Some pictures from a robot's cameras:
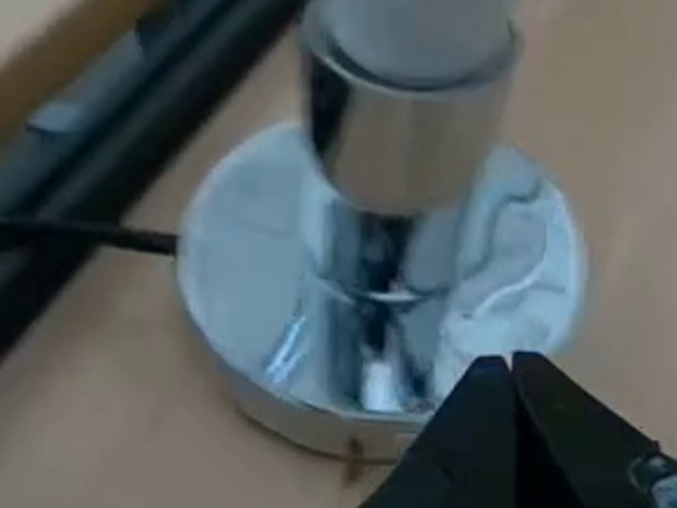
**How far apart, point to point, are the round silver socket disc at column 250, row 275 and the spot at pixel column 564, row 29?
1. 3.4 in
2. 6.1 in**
2. 6.1 in

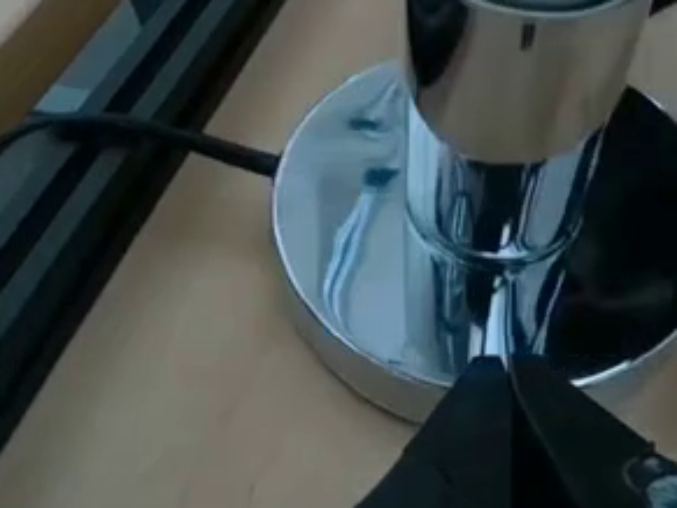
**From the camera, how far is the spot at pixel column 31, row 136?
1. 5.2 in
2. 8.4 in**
2. 8.4 in

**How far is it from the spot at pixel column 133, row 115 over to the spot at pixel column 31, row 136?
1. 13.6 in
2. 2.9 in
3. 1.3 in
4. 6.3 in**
3. 1.3 in

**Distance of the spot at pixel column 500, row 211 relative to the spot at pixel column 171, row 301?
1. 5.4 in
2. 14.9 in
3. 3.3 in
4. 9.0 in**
3. 3.3 in

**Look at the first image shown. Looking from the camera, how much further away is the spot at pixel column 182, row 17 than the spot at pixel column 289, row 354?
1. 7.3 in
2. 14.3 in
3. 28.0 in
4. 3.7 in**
4. 3.7 in

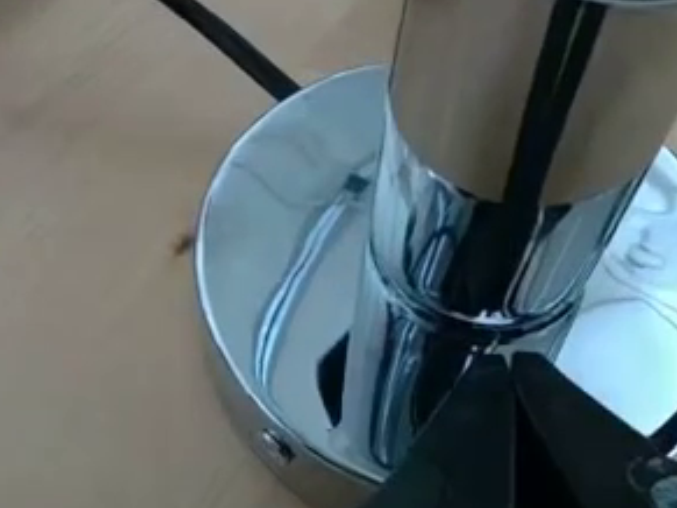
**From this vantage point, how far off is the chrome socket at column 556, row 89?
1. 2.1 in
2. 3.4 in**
2. 3.4 in

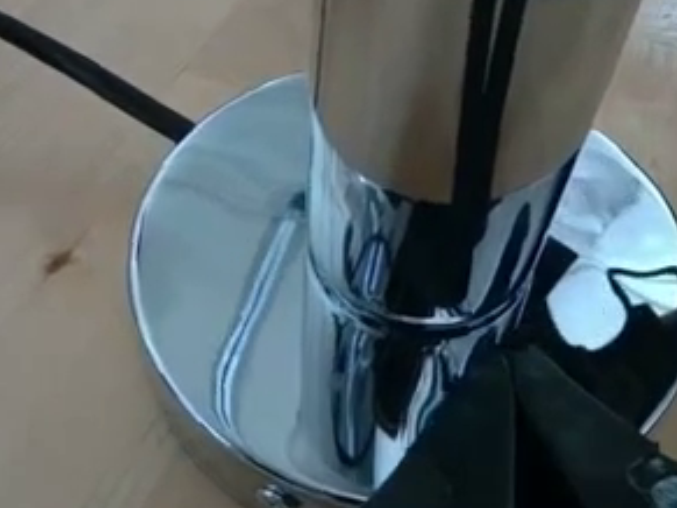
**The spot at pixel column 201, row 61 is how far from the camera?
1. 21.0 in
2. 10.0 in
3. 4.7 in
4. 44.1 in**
2. 10.0 in

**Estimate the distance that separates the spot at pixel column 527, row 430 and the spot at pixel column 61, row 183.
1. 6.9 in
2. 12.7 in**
1. 6.9 in

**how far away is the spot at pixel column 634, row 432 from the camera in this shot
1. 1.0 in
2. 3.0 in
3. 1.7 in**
2. 3.0 in

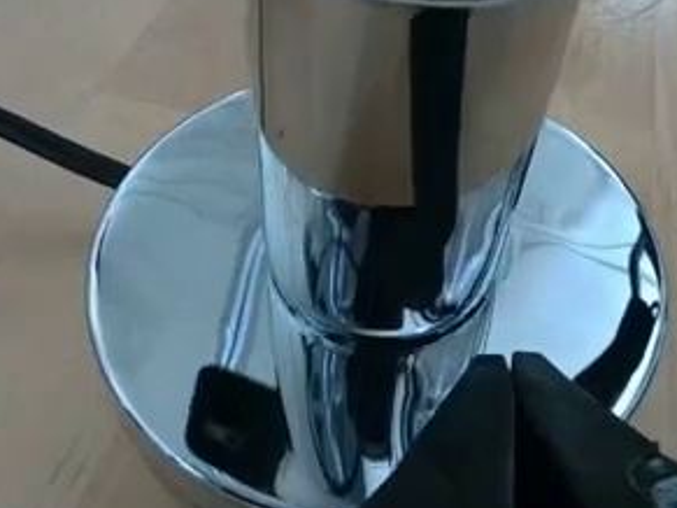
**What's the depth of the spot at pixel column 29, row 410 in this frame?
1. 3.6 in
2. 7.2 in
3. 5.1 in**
2. 7.2 in

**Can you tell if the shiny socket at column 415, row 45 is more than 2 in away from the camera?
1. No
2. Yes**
2. Yes

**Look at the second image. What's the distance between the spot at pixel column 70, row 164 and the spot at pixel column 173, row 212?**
1.0 in

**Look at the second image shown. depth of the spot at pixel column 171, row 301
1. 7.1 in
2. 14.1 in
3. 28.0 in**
1. 7.1 in

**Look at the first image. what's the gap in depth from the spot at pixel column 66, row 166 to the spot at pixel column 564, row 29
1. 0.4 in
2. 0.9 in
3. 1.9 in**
3. 1.9 in

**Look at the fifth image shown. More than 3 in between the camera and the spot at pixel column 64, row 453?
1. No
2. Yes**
2. Yes

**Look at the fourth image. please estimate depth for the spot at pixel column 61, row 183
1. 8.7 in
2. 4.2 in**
1. 8.7 in

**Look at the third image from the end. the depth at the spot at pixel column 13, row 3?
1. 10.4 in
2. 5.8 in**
1. 10.4 in

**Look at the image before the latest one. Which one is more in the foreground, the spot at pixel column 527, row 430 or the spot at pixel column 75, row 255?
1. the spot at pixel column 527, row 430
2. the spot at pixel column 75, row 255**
1. the spot at pixel column 527, row 430

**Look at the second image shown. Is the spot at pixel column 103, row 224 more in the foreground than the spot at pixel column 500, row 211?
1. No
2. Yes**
1. No

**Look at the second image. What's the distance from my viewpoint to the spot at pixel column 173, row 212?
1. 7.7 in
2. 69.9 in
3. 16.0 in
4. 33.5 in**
1. 7.7 in

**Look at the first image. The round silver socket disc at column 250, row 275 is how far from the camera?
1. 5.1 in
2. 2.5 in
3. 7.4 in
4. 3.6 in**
3. 7.4 in

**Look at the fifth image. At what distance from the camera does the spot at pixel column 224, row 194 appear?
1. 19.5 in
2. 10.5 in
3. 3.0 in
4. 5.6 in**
4. 5.6 in

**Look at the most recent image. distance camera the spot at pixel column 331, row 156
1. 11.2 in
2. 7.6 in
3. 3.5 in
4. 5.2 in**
3. 3.5 in

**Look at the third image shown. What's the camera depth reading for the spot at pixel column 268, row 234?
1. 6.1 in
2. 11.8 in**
1. 6.1 in

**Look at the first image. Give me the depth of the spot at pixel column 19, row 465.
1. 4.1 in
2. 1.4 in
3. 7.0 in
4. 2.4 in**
3. 7.0 in

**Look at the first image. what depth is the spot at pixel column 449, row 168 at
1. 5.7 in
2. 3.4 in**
1. 5.7 in

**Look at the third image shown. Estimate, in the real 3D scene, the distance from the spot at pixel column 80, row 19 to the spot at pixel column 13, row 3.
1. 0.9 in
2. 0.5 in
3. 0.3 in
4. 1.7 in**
1. 0.9 in

